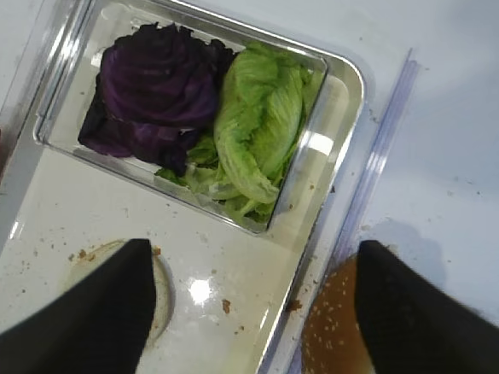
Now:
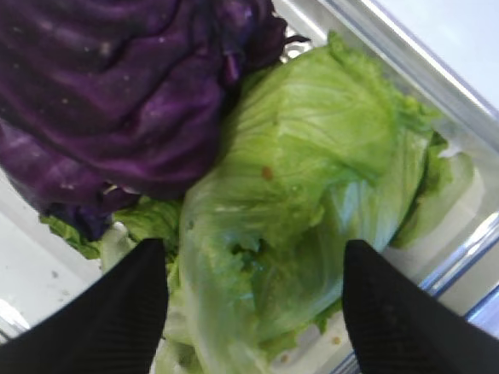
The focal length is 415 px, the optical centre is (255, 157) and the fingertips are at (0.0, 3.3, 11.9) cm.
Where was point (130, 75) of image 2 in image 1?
[178, 78]
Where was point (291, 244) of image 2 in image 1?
[259, 125]
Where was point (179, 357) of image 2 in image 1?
[235, 207]
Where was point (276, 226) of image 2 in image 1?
[250, 120]
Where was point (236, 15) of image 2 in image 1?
[210, 50]
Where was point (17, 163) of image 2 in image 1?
[143, 139]
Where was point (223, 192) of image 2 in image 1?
[226, 116]
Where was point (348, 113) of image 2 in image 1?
[259, 65]
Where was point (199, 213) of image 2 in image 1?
[220, 131]
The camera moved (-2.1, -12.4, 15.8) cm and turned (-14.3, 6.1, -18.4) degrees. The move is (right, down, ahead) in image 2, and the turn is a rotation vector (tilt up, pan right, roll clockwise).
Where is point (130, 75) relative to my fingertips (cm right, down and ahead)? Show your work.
In image 1: (178, 78)
Lens distortion: small
Corrected for the turn = (178, 78) rotated by (14.3, -6.1, 18.4) degrees = (173, -70)
Parallax in y = -70 - 75 = -145 px
Pixels from centre = -70 - 157 = -227 px
Depth = (focal length * move down - pixels from centre * move ahead) / parallax = (415 * (-12.4) - (-227) * 15.8) / (-145) = (-5146 - (-3586.6)) / (-145) = -1559.4 / (-145) = 10.8 cm
Right of the camera = (x - centre x) * depth / focal length = (130 - 255) * 10.8 / 415 = -3.3 cm
Down from the camera = (y - centre y) * depth / focal length = (75 - 157) * 10.8 / 415 = -2.1 cm
From the fingertips = (right, down, depth) - fingertips = (-3.3, -2.1, 10.8) - (0.0, 3.3, 11.9) = (-3.3, -5.4, -1.1) cm
Between the fingers? no
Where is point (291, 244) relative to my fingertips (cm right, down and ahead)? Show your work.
In image 1: (259, 125)
Lens distortion: small
Corrected for the turn = (259, 125) rotated by (14.3, -6.1, 18.4) degrees = (242, 14)
Parallax in y = 14 - 244 = -230 px
Pixels from centre = 14 - 157 = -143 px
Depth = (focal length * move down - pixels from centre * move ahead) / parallax = (415 * (-12.4) - (-143) * 15.8) / (-230) = (-5146 - (-2259.4)) / (-230) = -2886.6 / (-230) = 12.6 cm
Right of the camera = (x - centre x) * depth / focal length = (291 - 255) * 12.6 / 415 = 1.1 cm
Down from the camera = (y - centre y) * depth / focal length = (244 - 157) * 12.6 / 415 = 2.6 cm
From the fingertips = (right, down, depth) - fingertips = (1.1, 2.6, 12.6) - (0.0, 3.3, 11.9) = (1.1, -0.7, 0.7) cm
Between the fingers? maybe
